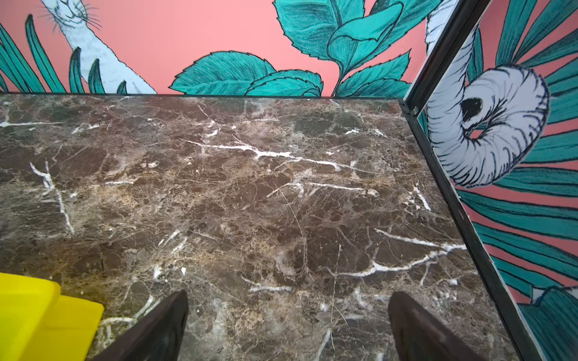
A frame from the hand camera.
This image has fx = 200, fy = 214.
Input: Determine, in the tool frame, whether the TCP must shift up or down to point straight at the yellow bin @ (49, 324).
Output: down
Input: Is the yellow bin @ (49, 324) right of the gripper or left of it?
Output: left
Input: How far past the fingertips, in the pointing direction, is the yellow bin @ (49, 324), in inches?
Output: 1.5
